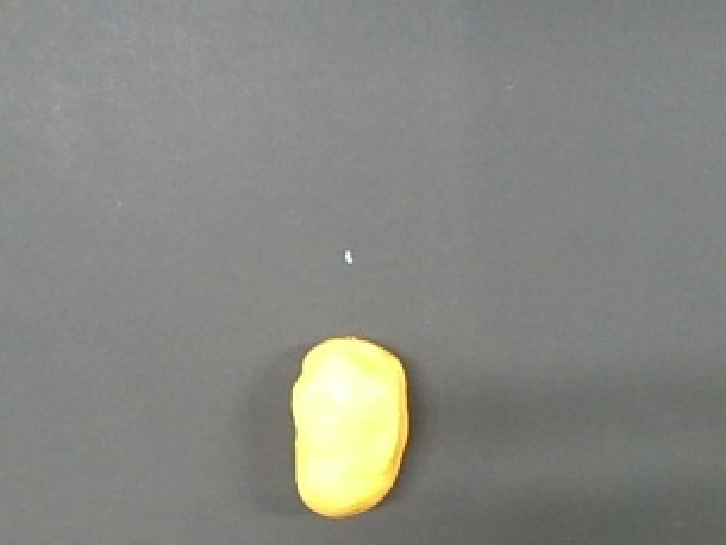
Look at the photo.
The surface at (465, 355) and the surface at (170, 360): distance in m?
approximately 0.161 m
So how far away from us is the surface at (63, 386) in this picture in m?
approximately 0.499 m
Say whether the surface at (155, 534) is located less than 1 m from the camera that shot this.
yes
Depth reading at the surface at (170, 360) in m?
approximately 0.500 m
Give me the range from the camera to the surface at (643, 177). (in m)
approximately 0.497 m
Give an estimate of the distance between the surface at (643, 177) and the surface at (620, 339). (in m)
approximately 0.087 m
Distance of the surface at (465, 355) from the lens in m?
approximately 0.503 m
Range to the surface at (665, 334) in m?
approximately 0.505 m
